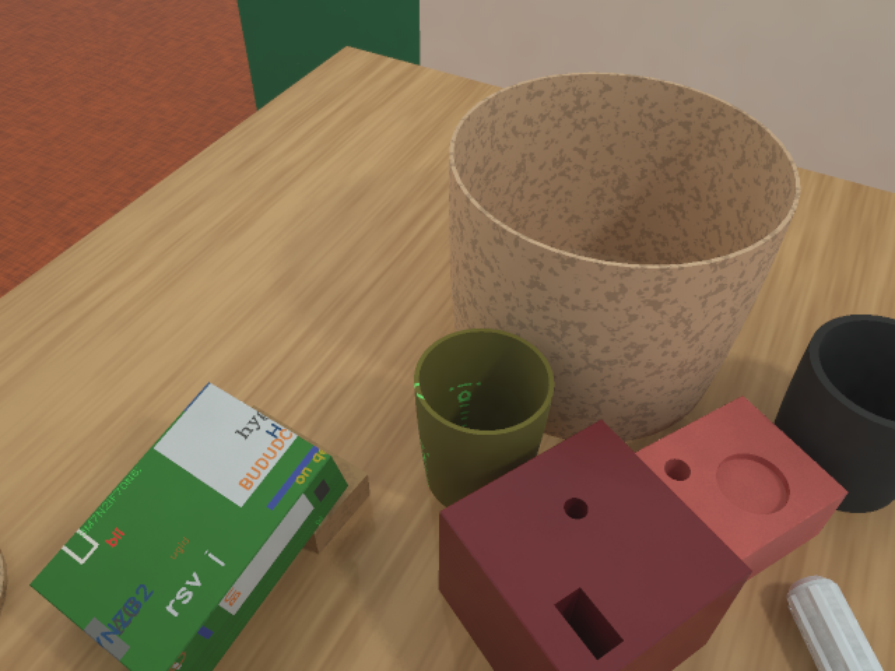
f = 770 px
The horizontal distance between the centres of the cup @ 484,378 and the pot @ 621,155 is 0.10 m.
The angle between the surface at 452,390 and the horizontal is 86°.
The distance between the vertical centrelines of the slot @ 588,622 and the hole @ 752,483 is 0.10 m.
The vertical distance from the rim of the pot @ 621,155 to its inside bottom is 0.11 m.
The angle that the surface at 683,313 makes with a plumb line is 1°.
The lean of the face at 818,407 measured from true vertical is 1°.
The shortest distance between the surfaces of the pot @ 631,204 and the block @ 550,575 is 0.03 m.
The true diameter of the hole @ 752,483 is 0.03 m.
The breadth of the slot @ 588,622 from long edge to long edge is 0.01 m.
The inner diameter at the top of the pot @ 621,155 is 0.14 m.
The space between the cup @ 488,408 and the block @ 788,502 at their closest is 0.04 m.
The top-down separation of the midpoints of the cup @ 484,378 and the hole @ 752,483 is 0.11 m.
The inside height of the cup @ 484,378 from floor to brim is 0.06 m.
